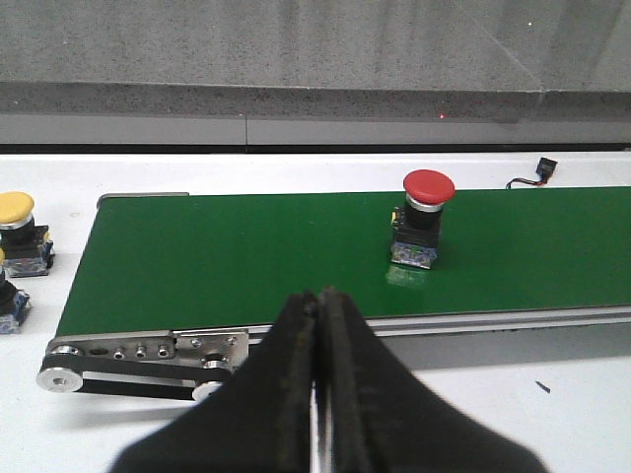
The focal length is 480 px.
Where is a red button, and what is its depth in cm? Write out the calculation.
Location: (430, 187)
Edge pixels: (404, 187), (454, 187)
Apparent size = 454 - 404 = 50 px
Actual size ≈ 3.8 cm
Distance from the camera = focal length × actual size / apparent size = 480 × 3.8 / 50 = 36.5 cm
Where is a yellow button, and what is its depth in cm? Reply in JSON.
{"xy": [16, 204], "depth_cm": 41.2}
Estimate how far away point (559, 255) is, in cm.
41.6
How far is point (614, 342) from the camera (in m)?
0.436
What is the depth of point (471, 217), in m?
0.448
